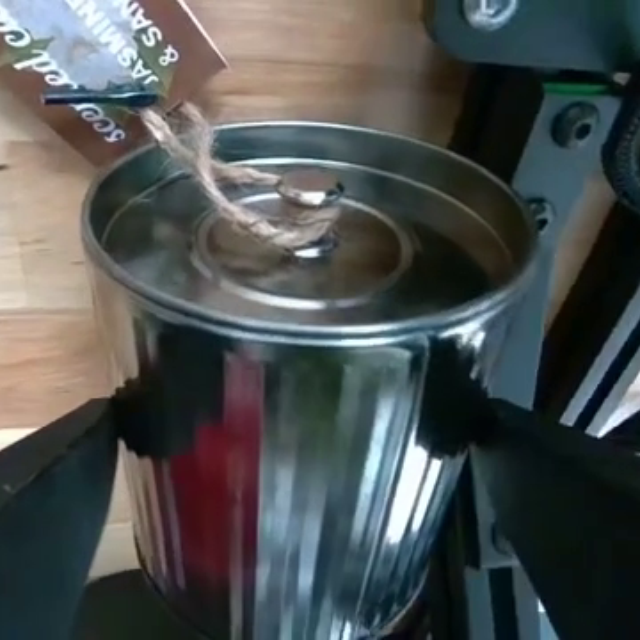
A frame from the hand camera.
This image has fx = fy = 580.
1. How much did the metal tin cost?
Can't tell from the photo.
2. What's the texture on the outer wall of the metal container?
It has vertical ridges running down the side.
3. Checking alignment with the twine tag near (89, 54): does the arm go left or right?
left
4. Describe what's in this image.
A shiny metal tin with a knobbed lid and a tag on twine sits between two dark gripper fingers, with a wood surface and some metal framing behind it.
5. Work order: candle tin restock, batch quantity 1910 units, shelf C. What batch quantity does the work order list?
The work order lists 1910 units.
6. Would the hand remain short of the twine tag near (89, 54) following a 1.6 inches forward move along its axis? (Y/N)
N.
